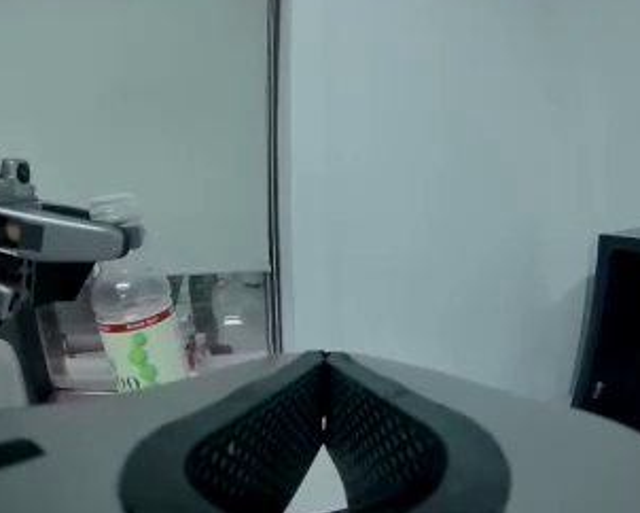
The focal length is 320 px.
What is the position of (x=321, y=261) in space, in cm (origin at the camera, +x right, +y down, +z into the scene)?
(0.3, 1.4, 82.2)

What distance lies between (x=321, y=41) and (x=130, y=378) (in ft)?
2.754

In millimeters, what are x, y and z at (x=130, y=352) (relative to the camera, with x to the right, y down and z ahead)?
(-153, 82, 240)

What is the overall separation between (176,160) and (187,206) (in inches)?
5.82

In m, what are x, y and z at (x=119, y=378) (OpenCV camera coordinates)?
(-0.171, 0.109, 0.249)

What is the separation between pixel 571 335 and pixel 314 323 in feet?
3.268

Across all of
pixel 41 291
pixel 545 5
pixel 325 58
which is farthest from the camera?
pixel 545 5

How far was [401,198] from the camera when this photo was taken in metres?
0.856

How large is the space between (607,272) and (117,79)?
152.2cm

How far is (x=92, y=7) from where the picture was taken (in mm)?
731

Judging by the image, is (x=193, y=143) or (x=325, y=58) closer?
(x=325, y=58)

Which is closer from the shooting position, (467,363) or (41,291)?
(41,291)

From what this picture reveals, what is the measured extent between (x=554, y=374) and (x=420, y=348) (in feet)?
2.227

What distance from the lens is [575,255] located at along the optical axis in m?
1.010

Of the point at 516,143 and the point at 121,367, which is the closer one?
the point at 121,367

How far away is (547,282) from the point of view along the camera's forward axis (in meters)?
1.073

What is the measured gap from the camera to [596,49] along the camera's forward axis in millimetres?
778

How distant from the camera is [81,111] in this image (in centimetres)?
80.2

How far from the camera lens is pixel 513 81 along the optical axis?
2.977ft

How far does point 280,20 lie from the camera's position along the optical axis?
0.798m

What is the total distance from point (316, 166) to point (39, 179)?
2.882ft

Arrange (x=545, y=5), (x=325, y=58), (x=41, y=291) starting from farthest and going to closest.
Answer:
(x=545, y=5)
(x=325, y=58)
(x=41, y=291)

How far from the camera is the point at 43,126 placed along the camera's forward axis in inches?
30.56
